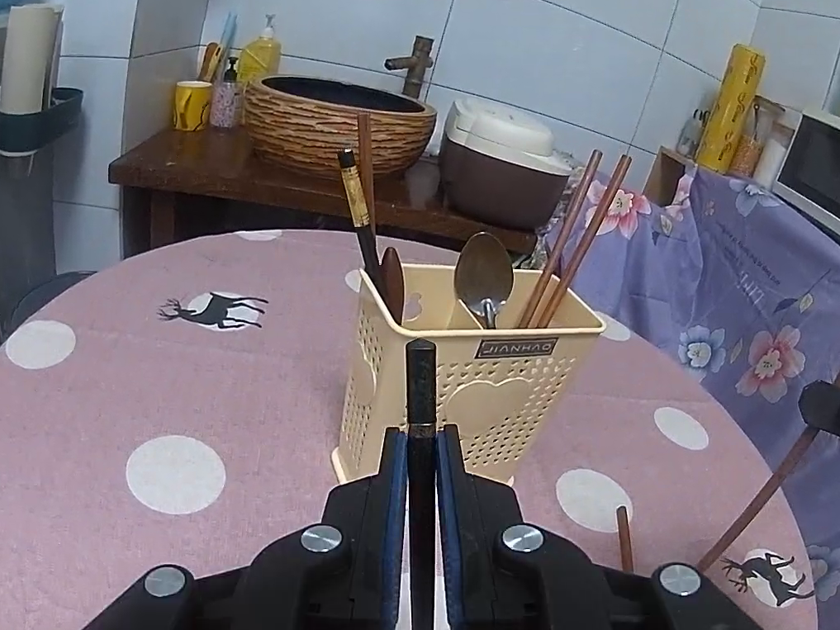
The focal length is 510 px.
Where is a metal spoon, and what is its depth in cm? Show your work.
Location: (483, 275)
Edge pixels: (468, 310), (499, 242)
Apparent span = sqrt((499 - 468)^2 + (310 - 242)^2) = 75 px
Real span ≈ 4.8 cm
Depth = focal length * real span / apparent span = 510 * 4.8 / 75 = 32.6 cm
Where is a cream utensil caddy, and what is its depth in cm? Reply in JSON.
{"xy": [487, 395], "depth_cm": 28.5}
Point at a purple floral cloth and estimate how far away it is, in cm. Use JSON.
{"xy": [793, 287], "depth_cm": 78.6}
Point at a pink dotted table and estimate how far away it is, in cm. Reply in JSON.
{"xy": [107, 386], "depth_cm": 34.3}
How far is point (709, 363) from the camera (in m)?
0.954
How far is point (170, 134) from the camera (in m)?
0.932
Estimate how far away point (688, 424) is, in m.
0.496
